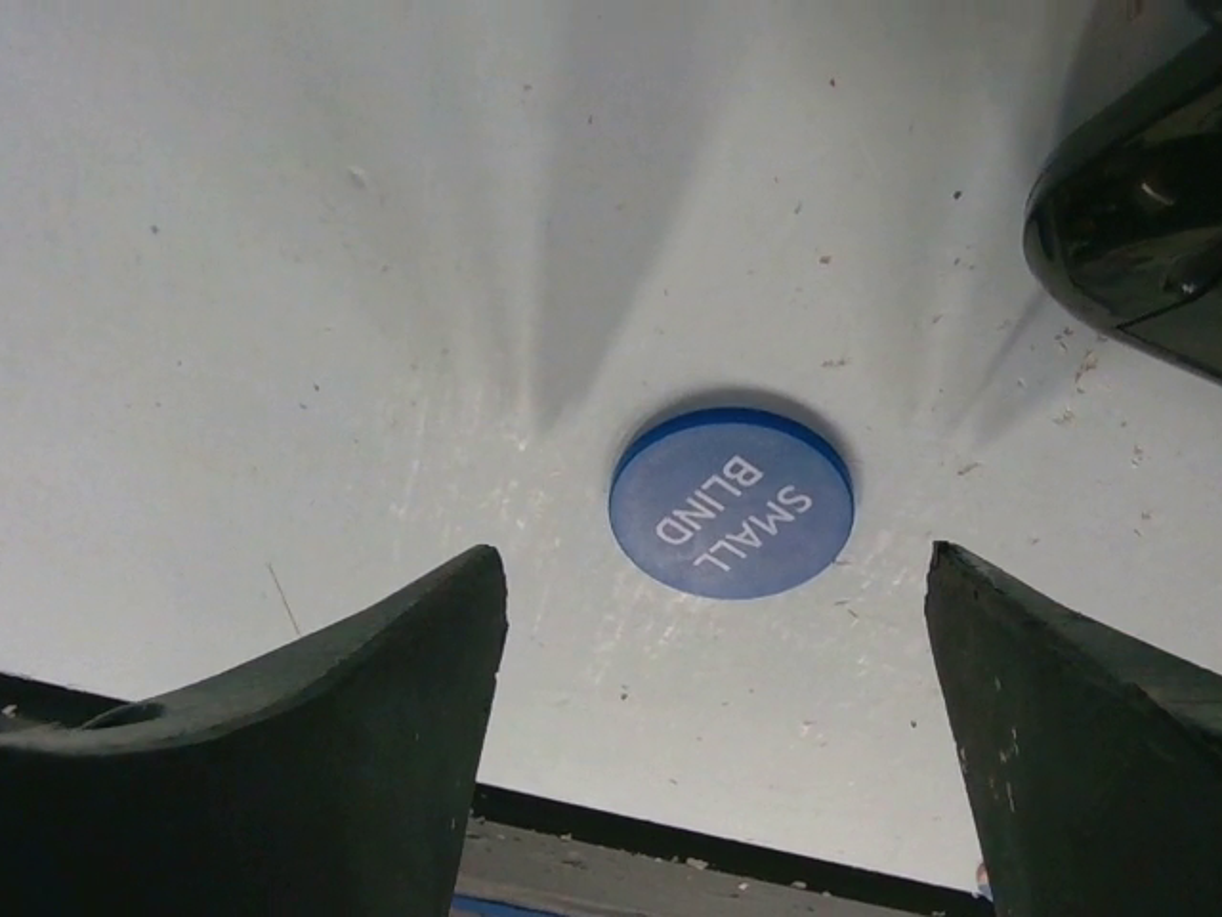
object width the blue button @ (x=730, y=491): 4.8cm
lens-to-blue button @ (x=730, y=491) distance: 16.1cm
